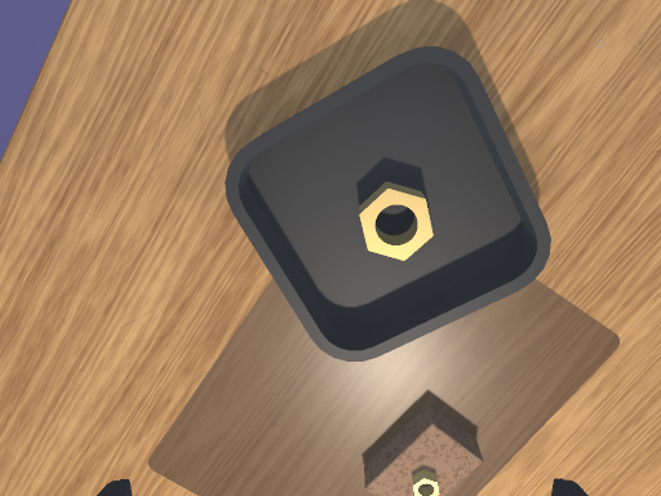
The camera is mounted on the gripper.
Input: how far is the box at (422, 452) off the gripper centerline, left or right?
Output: right 56 mm
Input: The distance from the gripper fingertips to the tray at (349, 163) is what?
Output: approximately 237 mm
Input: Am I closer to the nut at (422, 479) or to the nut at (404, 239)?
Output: the nut at (404, 239)
